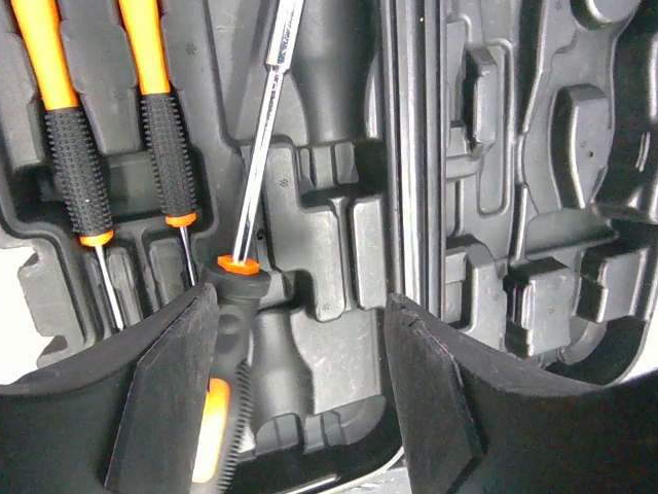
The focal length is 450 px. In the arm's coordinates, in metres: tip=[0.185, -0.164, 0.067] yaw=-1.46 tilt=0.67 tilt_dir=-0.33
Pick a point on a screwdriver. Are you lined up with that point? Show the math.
Screwdriver: pixel (73, 149)
Where the gripper would land if lowered straight down: (274, 272)
Gap right in the image: about -0.067 m
Gap up in the image: about 0.050 m
Image right, in the arm's axes = (cos(yaw), sin(yaw)) = (cos(-1.46), sin(-1.46)) = (0.111, -0.994)
Image up, in the arm's axes = (-sin(yaw), cos(yaw)) = (0.994, 0.111)
Move = gap right * image right + gap up * image up = -0.067 * (0.111, -0.994) + 0.050 * (0.994, 0.111) = (0.042, 0.072) m
New position = tip + move = (0.185, -0.164) + (0.042, 0.072) = (0.227, -0.092) m
Length of the move = sqrt(0.042^2 + 0.072^2) = 0.083 m
Lined up (within 0.02 m)? 0.083 >= 0.02, so no
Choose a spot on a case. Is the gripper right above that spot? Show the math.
Case: pixel (476, 156)
Where the gripper would land if lowered straight down: (274, 272)
Gap right in the image: about 0.092 m
Gap up in the image: about 0.044 m
Image right, in the arm's axes = (cos(yaw), sin(yaw)) = (cos(-1.46), sin(-1.46)) = (0.111, -0.994)
Image up, in the arm's axes = (-sin(yaw), cos(yaw)) = (0.994, 0.111)
Move = gap right * image right + gap up * image up = 0.092 * (0.111, -0.994) + 0.044 * (0.994, 0.111) = (0.054, -0.087) m
New position = tip + move = (0.185, -0.164) + (0.054, -0.087) = (0.239, -0.251) m
Length of the move = sqrt(0.054^2 + (-0.087)^2) = 0.102 m
Lined up (within 0.02 m)? 0.102 >= 0.02, so no
